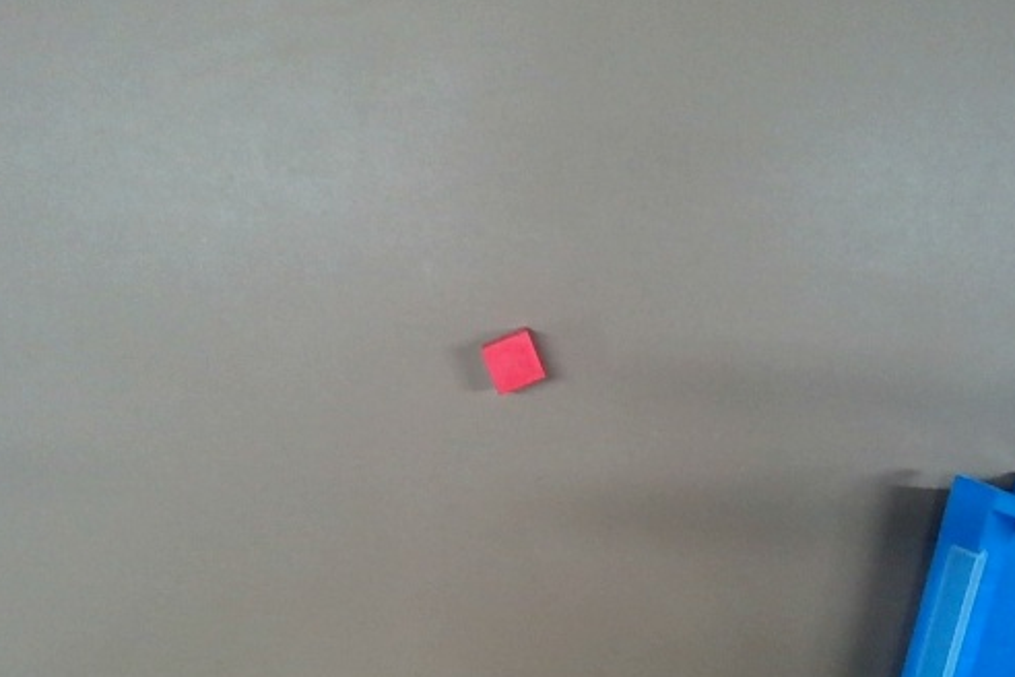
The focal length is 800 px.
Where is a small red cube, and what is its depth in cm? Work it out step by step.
Position in the image: (510, 358)
Endpoints: (504, 338), (523, 386)
Size in pixels = sqrt((523 - 504)^2 + (386 - 338)^2) = 52 px
Actual size ≈ 3.7 cm
Distance from the camera = focal length * actual size / size in pixels = 800 * 3.7 / 52 = 56.9 cm
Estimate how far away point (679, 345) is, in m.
0.576
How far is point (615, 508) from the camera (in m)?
0.606
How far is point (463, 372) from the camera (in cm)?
57.9
